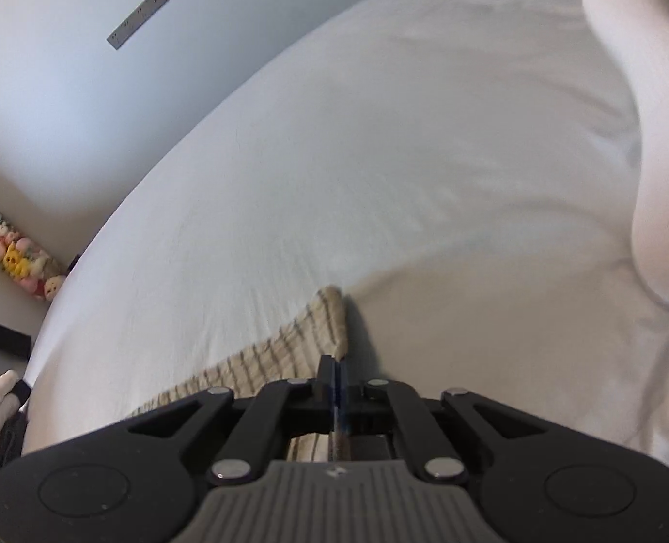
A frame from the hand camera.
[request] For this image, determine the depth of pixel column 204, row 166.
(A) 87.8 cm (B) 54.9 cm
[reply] B
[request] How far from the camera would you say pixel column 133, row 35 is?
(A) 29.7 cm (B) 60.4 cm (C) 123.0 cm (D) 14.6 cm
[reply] C
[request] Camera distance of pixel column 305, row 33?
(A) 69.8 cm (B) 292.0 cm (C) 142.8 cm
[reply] C
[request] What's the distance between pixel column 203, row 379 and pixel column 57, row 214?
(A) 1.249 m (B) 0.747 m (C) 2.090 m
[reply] C
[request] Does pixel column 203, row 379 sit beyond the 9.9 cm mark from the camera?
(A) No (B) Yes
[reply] B
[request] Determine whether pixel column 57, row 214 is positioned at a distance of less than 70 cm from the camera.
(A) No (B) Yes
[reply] A
